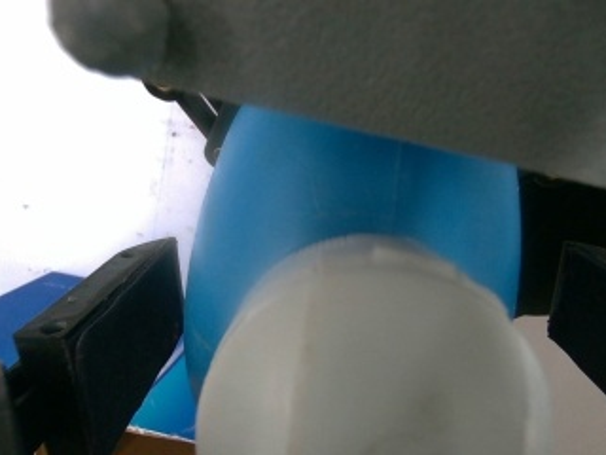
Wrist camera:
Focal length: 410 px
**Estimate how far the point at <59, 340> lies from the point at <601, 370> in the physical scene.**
roughly 11.7 centimeters

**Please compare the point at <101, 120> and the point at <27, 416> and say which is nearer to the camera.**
the point at <27, 416>

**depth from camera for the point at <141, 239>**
roughly 37.5 centimeters

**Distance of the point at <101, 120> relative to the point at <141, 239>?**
roughly 10.6 centimeters

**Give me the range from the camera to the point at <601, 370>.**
roughly 9.4 centimeters

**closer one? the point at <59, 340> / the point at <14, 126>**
the point at <59, 340>

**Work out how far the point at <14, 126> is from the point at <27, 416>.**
roughly 36.2 centimeters

